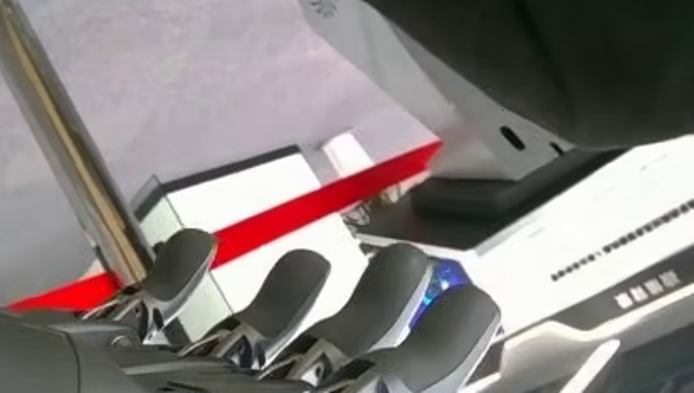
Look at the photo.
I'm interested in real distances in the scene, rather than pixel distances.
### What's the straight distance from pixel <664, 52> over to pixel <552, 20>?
About 100 mm.

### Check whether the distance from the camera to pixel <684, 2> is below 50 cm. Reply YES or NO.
NO.

